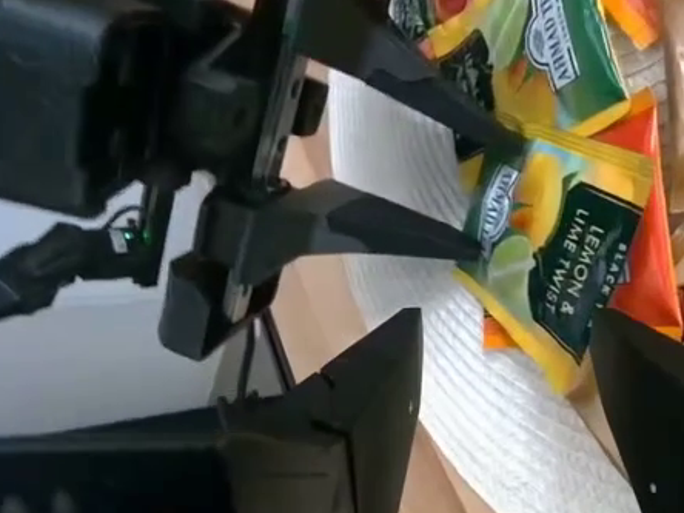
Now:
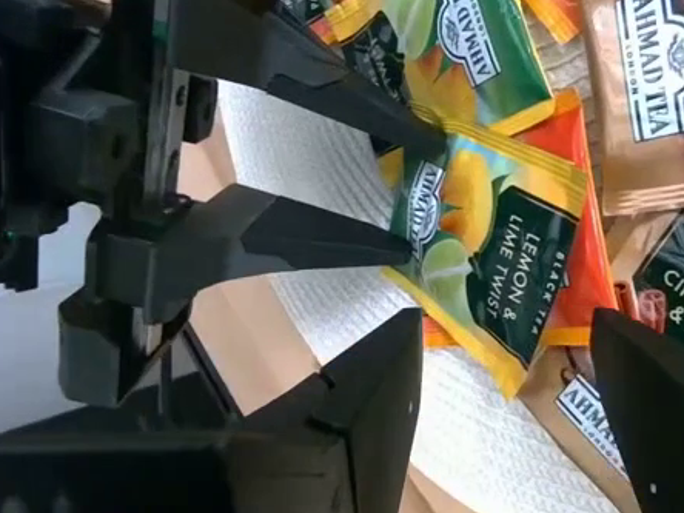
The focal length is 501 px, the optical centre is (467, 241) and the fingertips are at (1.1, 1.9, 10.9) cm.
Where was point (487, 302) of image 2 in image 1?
[547, 296]
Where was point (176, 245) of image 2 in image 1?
[271, 215]
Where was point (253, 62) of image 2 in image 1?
[358, 55]
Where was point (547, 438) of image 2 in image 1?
[598, 451]
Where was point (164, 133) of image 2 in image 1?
[277, 119]
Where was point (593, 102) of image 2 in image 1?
[668, 105]
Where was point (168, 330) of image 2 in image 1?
[255, 300]
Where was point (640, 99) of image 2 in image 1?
out of view
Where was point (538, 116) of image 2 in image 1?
[613, 116]
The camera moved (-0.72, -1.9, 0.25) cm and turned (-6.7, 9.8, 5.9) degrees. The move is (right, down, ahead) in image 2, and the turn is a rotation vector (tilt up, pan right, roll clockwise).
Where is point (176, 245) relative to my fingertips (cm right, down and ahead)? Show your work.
In image 1: (271, 215)
Lens distortion: small
With the camera's turn undone = (271, 215) rotated by (6.7, -9.8, -5.9) degrees = (156, 178)
Parallax in y = 178 - 245 = -67 px
Pixels from centre = 178 - 241 = -63 px
Depth = (focal length × move down - pixels from centre × move ahead) / parallax = (501 × (-1.9) - (-63) × 0.25) / (-67) = (-951.9 - (-15.75)) / (-67) = -936.15 / (-67) = 14.0 cm
Right of the camera = (x - centre x) × depth / focal length = (176 - 467) × 14.0 / 501 = -8.1 cm
Down from the camera = (y - centre y) × depth / focal length = (245 - 241) × 14.0 / 501 = 0.1 cm
Offset = (right, down, depth) - fingertips = (-8.1, 0.1, 14.0) - (1.1, 1.9, 10.9) = (-9.2, -1.8, 3.1) cm
Is that point where the fingertips would close? no
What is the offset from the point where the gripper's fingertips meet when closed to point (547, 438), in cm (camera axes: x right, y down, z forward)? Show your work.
In image 1: (598, 451)
Lens distortion: small
With the camera's turn undone = (598, 451) rotated by (6.7, -9.8, -5.9) degrees = (523, 371)
Parallax in y = 371 - 438 = -67 px
Pixels from centre = 371 - 241 = 130 px
Depth = (focal length × move down - pixels from centre × move ahead) / parallax = (501 × (-1.9) - 130 × 0.25) / (-67) = (-951.9 - 32.5) / (-67) = -984.4 / (-67) = 14.7 cm
Right of the camera = (x - centre x) × depth / focal length = (547 - 467) × 14.7 / 501 = 2.3 cm
Down from the camera = (y - centre y) × depth / focal length = (438 - 241) × 14.7 / 501 = 5.8 cm
Offset = (right, down, depth) - fingertips = (2.3, 5.8, 14.7) - (1.1, 1.9, 10.9) = (1.2, 3.9, 3.8) cm
Is that point where the fingertips would close? no
